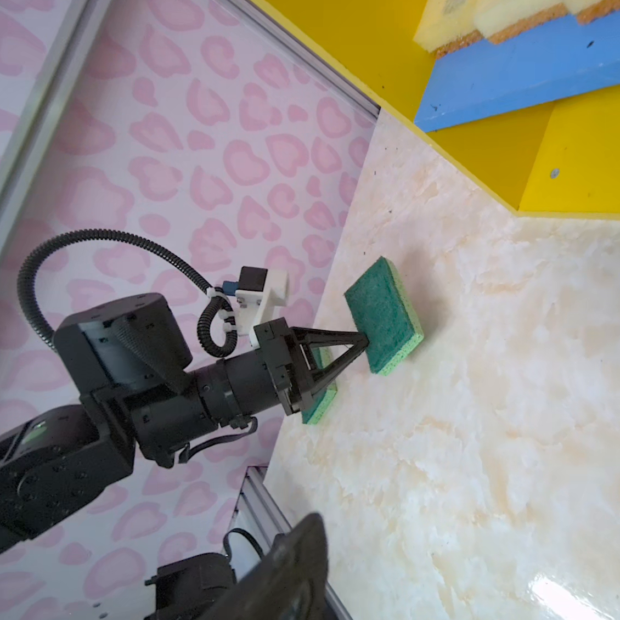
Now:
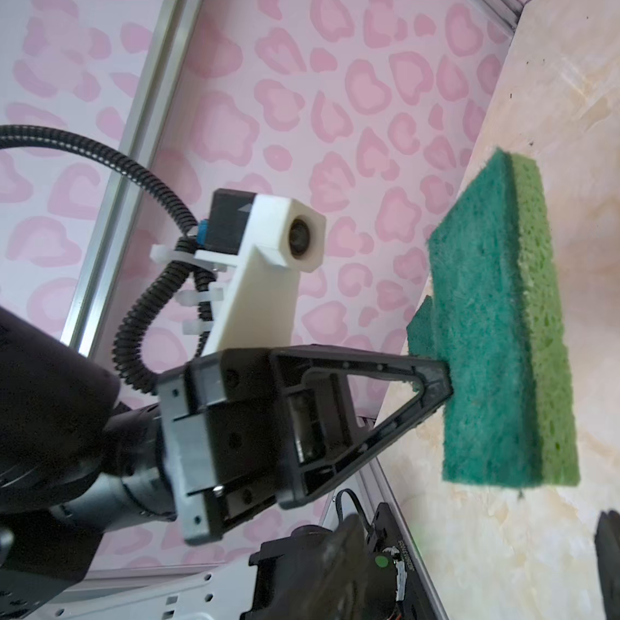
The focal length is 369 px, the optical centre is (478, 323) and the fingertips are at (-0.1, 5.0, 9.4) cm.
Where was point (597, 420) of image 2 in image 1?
[437, 405]
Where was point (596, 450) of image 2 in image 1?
[437, 426]
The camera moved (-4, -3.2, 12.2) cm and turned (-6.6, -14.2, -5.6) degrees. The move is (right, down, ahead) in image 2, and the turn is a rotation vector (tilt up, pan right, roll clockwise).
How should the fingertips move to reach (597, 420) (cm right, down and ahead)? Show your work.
Match in image 1: (437, 405)
Lens distortion: small
Without the rotation = (437, 405) rotated by (6.6, 14.2, 5.6) degrees = (523, 361)
Shift in x = 523 - 597 = -74 px
Pixels from centre = 523 - 478 = 45 px
Depth = (focal length · move right - pixels from centre · move ahead) / shift = (369 · (-4) - 45 · 12.2) / (-74) = (-1476 - 549) / (-74) = -2025 / (-74) = 27.4 cm
Right of the camera ≈ 8.8 cm
Down from the camera ≈ 6.8 cm
Offset = (right, down, depth) - fingertips = (8.8, 6.8, 27.4) - (-0.1, 5.0, 9.4) = (8.9, 1.8, 18.0) cm
Between the fingers? no
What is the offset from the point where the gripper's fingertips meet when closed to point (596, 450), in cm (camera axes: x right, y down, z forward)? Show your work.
Match in image 1: (437, 426)
Lens distortion: small
Without the rotation = (437, 426) rotated by (6.6, 14.2, 5.6) degrees = (521, 381)
Shift in x = 521 - 596 = -75 px
Pixels from centre = 521 - 478 = 43 px
Depth = (focal length · move right - pixels from centre · move ahead) / shift = (369 · (-4) - 43 · 12.2) / (-75) = (-1476 - 524.6) / (-75) = -2000.6 / (-75) = 26.7 cm
Right of the camera ≈ 8.5 cm
Down from the camera ≈ 8.6 cm
Offset = (right, down, depth) - fingertips = (8.5, 8.6, 26.7) - (-0.1, 5.0, 9.4) = (8.6, 3.6, 17.3) cm
Between the fingers? no
